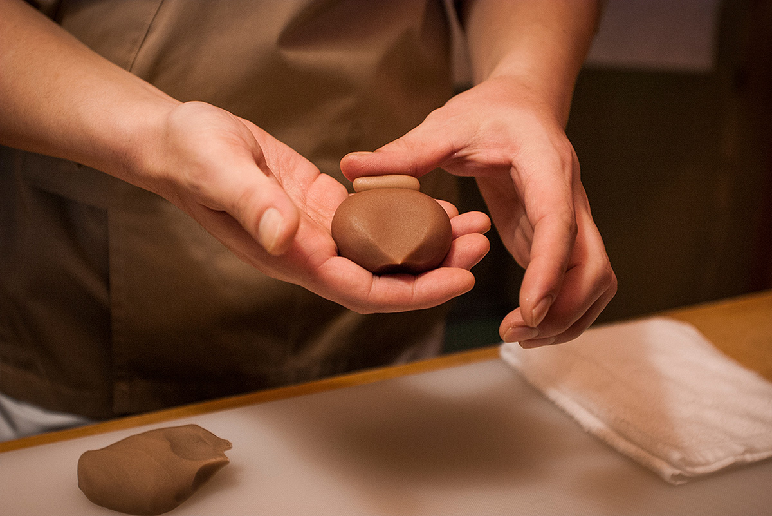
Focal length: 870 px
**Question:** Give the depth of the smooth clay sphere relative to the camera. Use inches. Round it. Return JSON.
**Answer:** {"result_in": 15}

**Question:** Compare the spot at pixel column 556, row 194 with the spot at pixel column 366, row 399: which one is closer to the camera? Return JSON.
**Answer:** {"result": "spot at pixel column 556, row 194"}

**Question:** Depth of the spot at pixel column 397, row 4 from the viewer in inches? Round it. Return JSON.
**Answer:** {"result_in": 20}

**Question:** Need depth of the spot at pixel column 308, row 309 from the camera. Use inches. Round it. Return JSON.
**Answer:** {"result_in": 20}

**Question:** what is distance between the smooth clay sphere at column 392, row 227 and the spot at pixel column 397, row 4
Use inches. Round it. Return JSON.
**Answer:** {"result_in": 7}

